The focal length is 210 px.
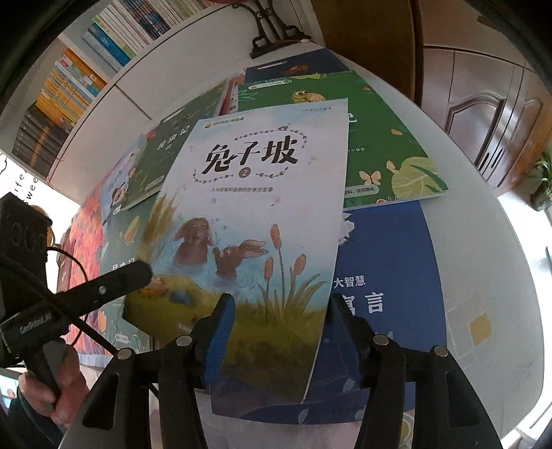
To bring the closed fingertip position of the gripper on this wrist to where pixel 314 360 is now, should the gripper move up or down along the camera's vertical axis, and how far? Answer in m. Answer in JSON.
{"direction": "down", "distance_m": 0.030}

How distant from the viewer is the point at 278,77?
24.5 centimetres

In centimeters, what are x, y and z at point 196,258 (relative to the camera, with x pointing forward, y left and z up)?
(15.2, 6.1, -1.0)

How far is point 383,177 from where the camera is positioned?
138 millimetres

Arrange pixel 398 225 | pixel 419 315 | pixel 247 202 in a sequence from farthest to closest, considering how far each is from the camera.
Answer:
1. pixel 247 202
2. pixel 398 225
3. pixel 419 315

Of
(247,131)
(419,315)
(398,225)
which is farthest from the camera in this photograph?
(247,131)

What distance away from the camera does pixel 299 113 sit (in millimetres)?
182

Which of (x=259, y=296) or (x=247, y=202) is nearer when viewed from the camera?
(x=259, y=296)

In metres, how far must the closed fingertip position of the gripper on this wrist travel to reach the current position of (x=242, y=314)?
0.025

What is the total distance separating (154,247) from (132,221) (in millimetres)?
89

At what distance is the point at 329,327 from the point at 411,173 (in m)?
0.125

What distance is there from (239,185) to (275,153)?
41 millimetres

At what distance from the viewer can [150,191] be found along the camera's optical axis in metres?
0.212

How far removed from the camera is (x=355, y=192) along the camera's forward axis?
13.9 centimetres

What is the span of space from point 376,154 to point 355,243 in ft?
0.262

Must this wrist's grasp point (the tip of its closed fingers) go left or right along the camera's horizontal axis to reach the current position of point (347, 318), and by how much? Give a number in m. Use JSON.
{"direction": "right", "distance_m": 0.030}

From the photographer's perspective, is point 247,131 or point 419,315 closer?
point 419,315

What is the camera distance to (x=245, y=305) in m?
0.131

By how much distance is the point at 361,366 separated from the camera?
0.065m

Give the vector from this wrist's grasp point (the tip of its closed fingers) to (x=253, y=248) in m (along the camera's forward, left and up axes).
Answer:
(0.012, 0.018, 0.034)

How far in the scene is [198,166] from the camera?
18.9 centimetres

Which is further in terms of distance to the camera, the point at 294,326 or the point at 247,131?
the point at 247,131

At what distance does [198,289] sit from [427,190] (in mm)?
182

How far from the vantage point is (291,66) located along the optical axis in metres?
0.256

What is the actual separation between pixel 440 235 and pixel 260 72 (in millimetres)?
357

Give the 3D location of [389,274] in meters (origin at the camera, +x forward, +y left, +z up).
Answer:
(0.114, -0.066, -0.017)

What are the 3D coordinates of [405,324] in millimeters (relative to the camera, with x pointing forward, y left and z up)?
(102, -74, -46)
